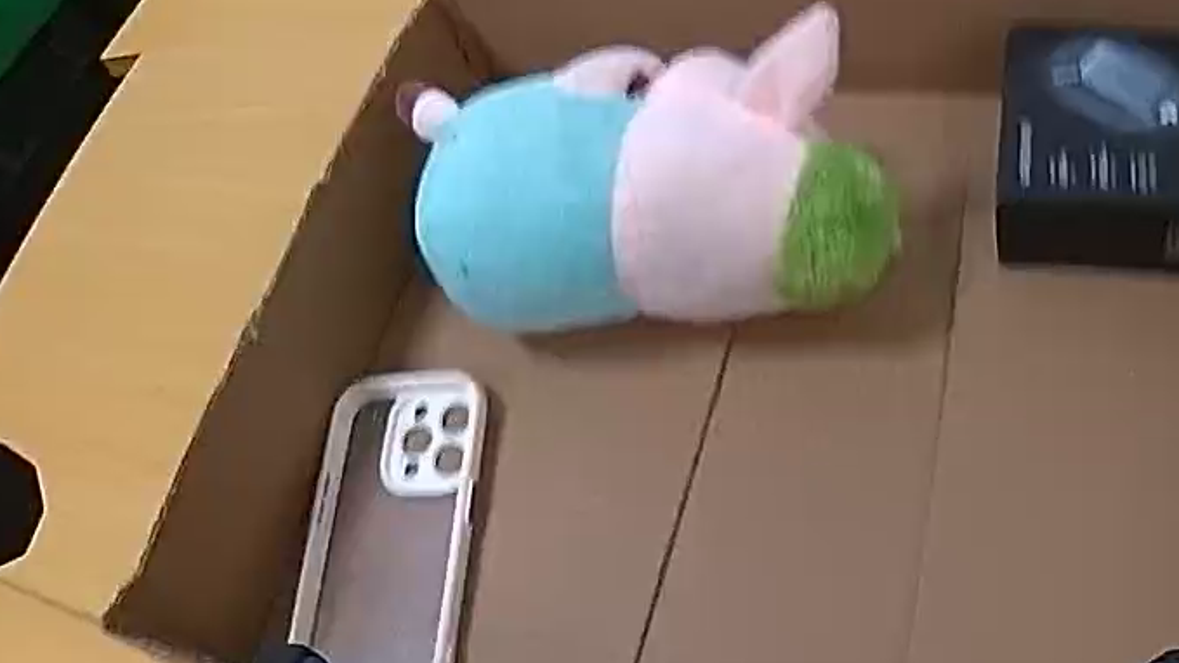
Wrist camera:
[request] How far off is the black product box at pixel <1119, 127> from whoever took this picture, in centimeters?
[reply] 38.6
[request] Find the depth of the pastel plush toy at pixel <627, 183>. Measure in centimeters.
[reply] 37.8
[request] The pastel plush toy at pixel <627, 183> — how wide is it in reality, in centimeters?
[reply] 10.8
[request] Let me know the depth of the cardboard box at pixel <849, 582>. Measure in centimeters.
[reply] 37.2
